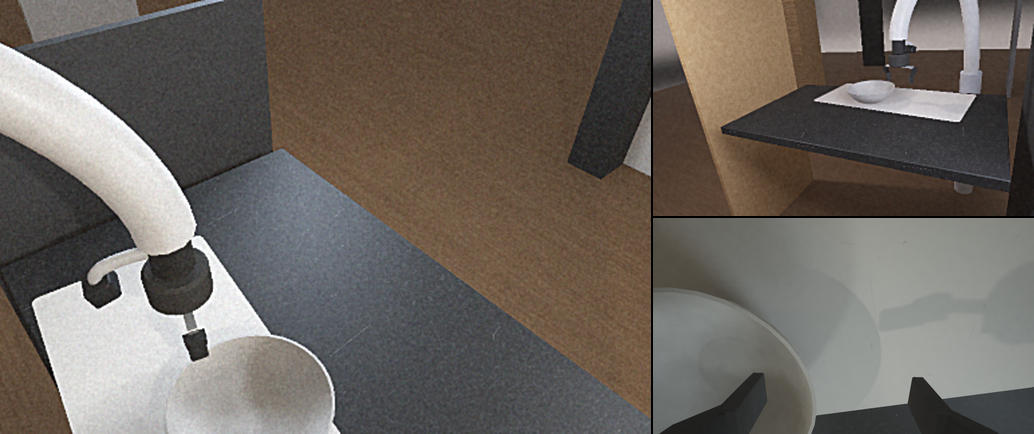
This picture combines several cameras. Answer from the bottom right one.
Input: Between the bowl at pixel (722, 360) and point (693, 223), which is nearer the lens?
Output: point (693, 223)
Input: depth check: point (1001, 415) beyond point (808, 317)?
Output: yes
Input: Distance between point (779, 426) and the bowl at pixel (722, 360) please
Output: ~9.3 centimetres
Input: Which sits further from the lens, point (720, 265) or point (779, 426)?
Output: point (779, 426)
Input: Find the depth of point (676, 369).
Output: ~18.0 centimetres
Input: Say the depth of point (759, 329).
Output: ~16.4 centimetres
